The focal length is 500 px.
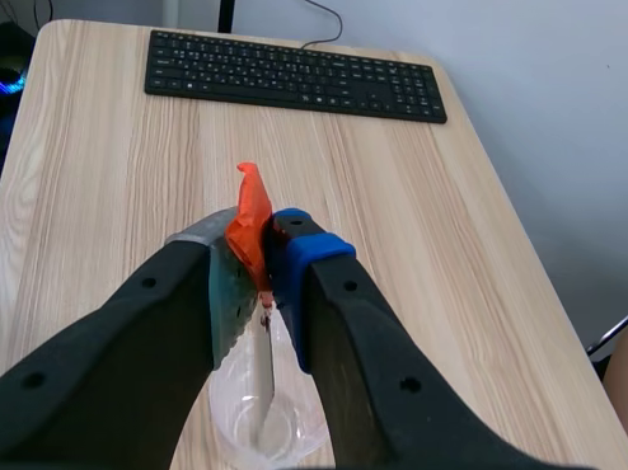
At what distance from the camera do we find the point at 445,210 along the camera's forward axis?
61.4 cm

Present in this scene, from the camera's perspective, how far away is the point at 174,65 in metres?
0.636

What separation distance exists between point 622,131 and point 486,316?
404 millimetres

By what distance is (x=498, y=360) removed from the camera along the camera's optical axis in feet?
1.672

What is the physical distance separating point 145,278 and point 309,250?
0.032 metres

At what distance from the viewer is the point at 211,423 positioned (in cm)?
41.4

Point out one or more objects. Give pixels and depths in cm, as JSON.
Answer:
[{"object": "keyboard", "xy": [293, 75], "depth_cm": 68.0}, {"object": "red tag", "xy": [248, 202], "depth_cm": 11.5}]

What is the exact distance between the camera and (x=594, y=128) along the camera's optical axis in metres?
0.737

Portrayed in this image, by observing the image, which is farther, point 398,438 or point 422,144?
point 422,144

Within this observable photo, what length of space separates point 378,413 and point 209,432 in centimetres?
38.5

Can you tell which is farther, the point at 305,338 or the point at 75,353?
the point at 305,338

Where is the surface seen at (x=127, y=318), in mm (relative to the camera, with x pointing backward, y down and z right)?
(-78, 13, -29)

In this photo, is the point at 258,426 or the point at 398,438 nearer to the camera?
the point at 398,438

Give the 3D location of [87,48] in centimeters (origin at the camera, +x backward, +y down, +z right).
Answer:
(-63.6, -24.4, -29.7)

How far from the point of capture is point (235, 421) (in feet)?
1.364

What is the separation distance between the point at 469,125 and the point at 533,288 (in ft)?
0.891

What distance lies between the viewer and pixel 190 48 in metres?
0.662

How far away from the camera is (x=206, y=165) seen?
56.9 cm
